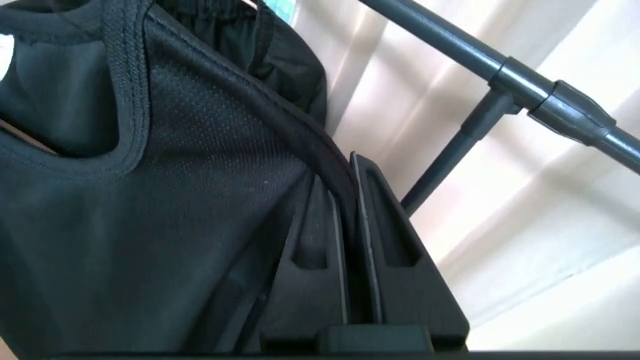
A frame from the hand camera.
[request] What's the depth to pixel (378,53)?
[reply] I'd estimate 48.9 centimetres.
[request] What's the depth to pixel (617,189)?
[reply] I'd estimate 41.9 centimetres.
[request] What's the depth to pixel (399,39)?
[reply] I'd estimate 46.4 centimetres.
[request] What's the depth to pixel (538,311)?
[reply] I'd estimate 55.4 centimetres.
